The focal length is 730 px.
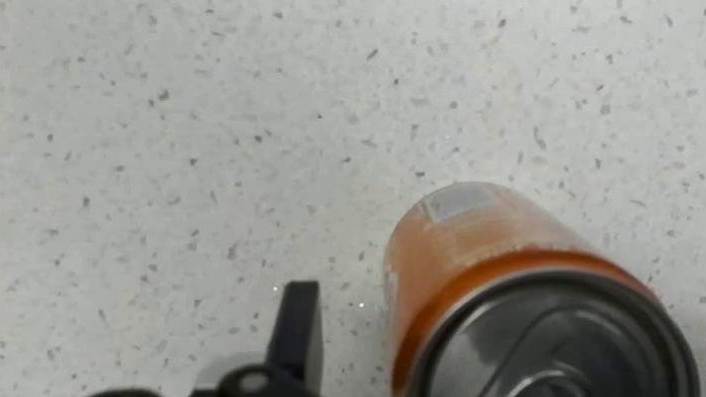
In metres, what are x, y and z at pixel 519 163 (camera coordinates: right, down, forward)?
(0.052, -0.011, 0.225)

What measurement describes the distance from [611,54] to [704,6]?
1.18 inches

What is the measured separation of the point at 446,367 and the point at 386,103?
114mm

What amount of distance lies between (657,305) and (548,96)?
0.105 meters

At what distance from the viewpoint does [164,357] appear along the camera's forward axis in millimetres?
238

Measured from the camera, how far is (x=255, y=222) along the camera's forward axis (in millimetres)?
230

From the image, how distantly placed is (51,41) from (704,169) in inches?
7.94

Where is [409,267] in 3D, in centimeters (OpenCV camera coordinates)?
(1.3, 1.6, 16.5)

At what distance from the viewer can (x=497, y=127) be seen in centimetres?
22.4

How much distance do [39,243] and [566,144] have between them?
16.7 centimetres

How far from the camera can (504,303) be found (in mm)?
127

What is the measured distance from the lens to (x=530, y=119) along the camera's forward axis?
223mm

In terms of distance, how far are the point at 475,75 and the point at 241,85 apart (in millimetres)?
71

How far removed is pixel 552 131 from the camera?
0.733ft

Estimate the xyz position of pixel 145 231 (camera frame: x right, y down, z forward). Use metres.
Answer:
(-0.065, 0.011, 0.232)

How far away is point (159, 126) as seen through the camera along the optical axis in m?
0.227

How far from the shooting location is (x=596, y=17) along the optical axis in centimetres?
21.8

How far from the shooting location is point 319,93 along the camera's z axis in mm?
224
